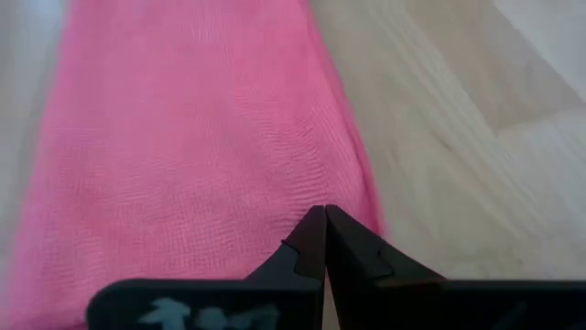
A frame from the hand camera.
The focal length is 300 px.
### How far into the scene is pixel (372, 173), counting from the camera (metres)? Leave out the unit.
0.126

### dist pixel (372, 173) to pixel (500, 25) (metres)? Leave out the unit.
0.122

### Would pixel (554, 147) be more than 0.085 m from the camera in this shot?
Yes.

### Please determine how far apart pixel (332, 208) and pixel (107, 82) are. (in metres) Leave out the unit.
0.137

### For this image, determine the depth of pixel (332, 208). (in metres) Leave out the unit.
0.101

